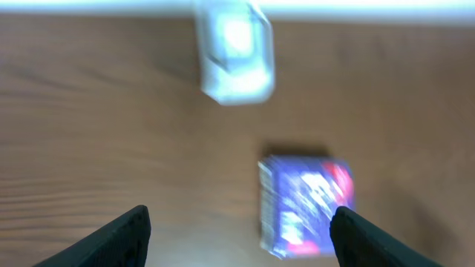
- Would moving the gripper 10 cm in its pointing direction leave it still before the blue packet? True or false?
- true
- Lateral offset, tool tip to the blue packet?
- Taken left-right from the claw, the blue packet is located 9.5 cm right.
